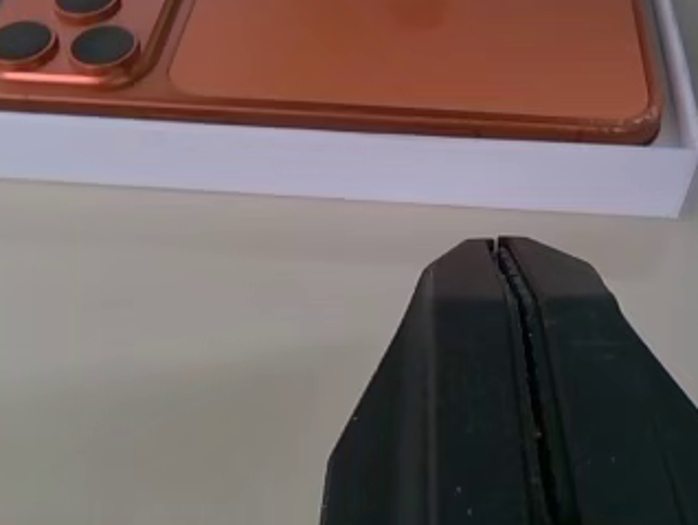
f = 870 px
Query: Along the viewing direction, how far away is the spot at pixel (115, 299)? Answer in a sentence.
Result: The spot at pixel (115, 299) is at a depth of 18.4 cm.
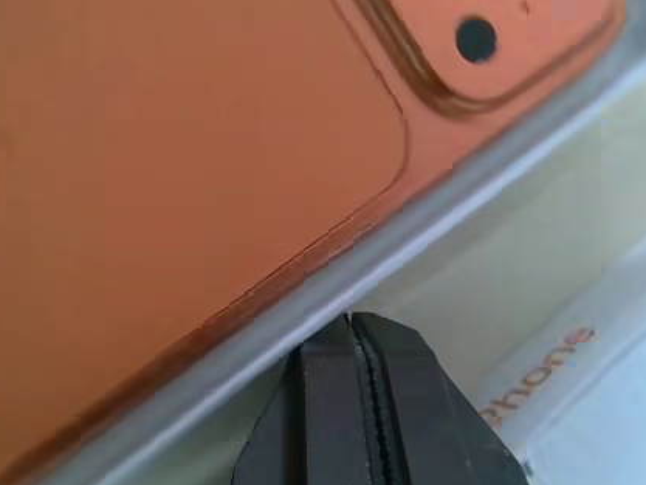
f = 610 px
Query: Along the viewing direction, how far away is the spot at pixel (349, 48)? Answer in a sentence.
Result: The spot at pixel (349, 48) is at a depth of 8.7 cm.
